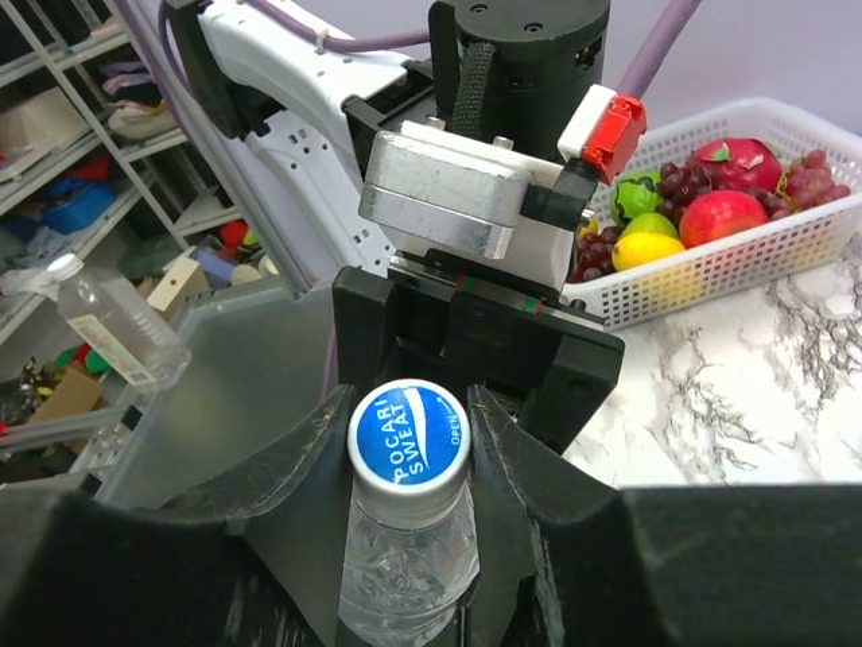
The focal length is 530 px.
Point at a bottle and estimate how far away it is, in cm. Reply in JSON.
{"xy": [100, 303], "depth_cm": 72.1}
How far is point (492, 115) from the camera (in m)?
0.202
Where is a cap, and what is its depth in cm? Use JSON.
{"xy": [408, 432], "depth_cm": 12.3}
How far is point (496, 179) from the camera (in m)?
0.128
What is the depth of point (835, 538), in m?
0.032
